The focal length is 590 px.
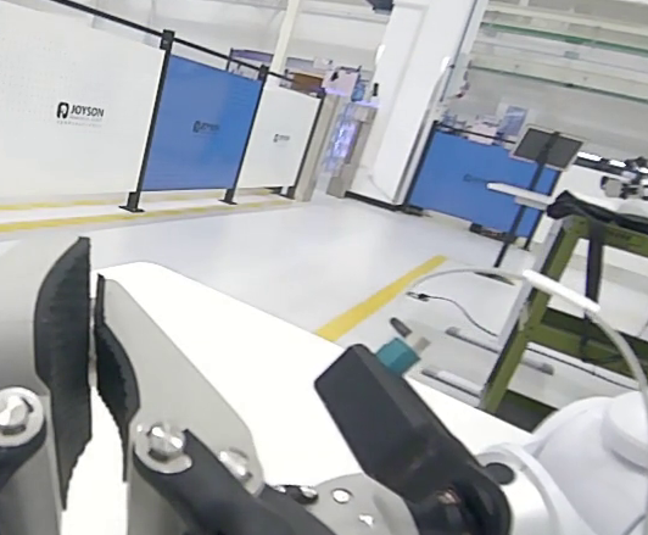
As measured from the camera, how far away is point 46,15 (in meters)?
2.567

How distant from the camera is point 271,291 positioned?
3.040 m

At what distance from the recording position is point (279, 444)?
1.727 ft

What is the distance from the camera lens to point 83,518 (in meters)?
0.340

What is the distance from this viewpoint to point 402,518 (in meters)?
0.319

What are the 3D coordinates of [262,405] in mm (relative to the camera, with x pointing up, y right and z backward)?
(-134, -56, -582)

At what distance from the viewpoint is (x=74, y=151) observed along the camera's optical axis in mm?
3081

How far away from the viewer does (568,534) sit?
322mm

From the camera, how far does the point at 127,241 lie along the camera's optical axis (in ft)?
9.681

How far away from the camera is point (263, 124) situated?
5016 millimetres
